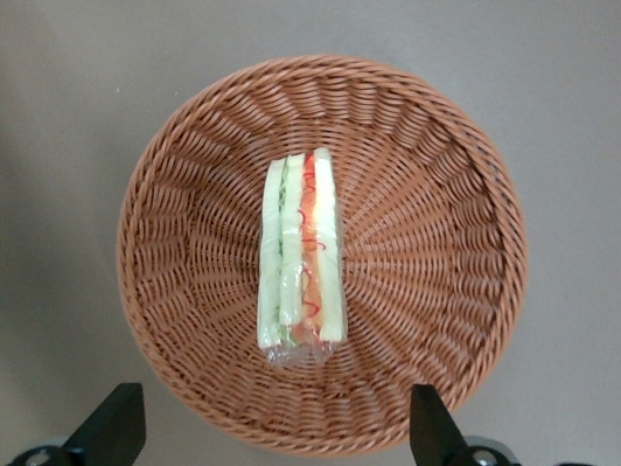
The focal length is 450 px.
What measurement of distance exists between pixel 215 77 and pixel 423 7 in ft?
0.554

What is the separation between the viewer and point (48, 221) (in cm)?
38.6

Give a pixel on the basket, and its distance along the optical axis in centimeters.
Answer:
(441,252), 35.6 centimeters

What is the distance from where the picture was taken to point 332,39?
1.160ft

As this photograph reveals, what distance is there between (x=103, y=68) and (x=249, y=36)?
0.396 ft

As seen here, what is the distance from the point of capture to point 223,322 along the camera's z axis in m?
0.377

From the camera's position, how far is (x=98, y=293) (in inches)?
15.44

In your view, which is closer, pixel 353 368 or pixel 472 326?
pixel 472 326

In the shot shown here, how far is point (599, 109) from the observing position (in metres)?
0.349

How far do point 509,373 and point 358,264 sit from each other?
16.5 centimetres

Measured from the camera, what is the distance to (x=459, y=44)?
13.72 inches

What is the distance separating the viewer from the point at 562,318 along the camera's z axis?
0.373 m

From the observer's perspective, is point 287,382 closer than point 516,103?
No

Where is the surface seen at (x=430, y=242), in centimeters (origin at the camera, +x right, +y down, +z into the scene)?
(9.4, 0.8, 35.4)

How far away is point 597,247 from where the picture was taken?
0.363 meters

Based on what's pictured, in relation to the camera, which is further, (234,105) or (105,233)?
(105,233)

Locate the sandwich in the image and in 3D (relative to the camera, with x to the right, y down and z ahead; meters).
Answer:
(301, 257), at (-0.005, 0.015, 0.277)

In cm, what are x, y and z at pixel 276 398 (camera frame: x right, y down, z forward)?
(-2.8, 13.6, 36.7)

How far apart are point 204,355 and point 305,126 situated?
0.200 meters
